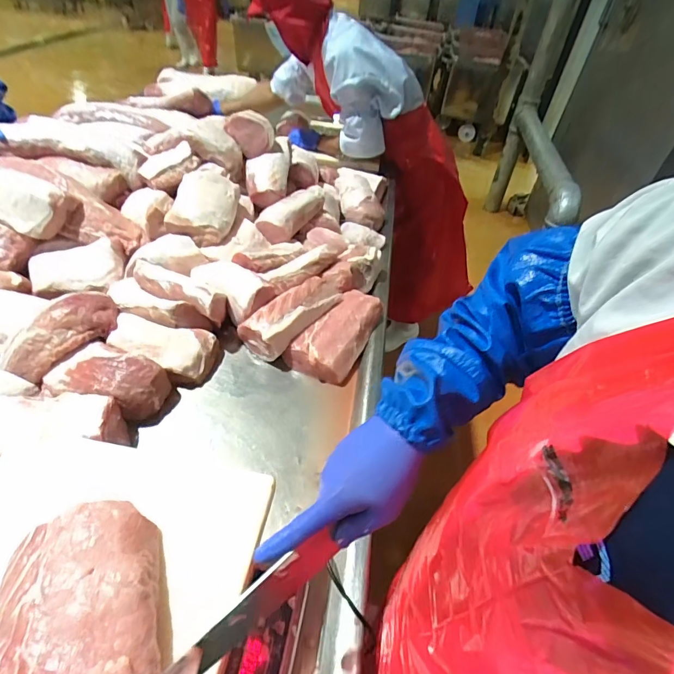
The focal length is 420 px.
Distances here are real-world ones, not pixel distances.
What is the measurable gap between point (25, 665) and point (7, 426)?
378 millimetres

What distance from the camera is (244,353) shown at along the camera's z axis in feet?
2.584

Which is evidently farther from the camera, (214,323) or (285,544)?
(214,323)

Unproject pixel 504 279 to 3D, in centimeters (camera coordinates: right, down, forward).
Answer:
(15.6, -5.3, 38.9)

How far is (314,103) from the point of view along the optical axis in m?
1.877

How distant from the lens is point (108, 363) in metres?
0.650

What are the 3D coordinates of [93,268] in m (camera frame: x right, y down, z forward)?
(-0.480, -0.136, 0.826)

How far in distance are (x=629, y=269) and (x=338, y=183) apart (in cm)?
99.5

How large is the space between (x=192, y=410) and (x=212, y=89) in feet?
5.870

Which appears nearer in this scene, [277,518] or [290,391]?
[277,518]

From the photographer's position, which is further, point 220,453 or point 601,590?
point 220,453

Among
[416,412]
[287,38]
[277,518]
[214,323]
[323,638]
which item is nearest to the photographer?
[416,412]

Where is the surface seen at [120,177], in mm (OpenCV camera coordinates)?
(-520, -381, 1002)

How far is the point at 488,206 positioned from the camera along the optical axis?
8.876 feet

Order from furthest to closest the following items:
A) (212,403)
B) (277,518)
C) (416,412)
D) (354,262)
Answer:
(354,262)
(212,403)
(277,518)
(416,412)

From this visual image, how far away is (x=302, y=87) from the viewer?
1656 mm

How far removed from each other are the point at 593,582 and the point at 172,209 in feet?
3.128

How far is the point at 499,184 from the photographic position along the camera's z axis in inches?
103.79

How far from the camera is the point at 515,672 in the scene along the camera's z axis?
20.4cm

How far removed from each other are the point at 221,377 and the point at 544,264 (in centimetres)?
55.2

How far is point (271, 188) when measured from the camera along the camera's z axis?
1.040 m

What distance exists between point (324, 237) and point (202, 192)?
286 millimetres

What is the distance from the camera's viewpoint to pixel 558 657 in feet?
0.603
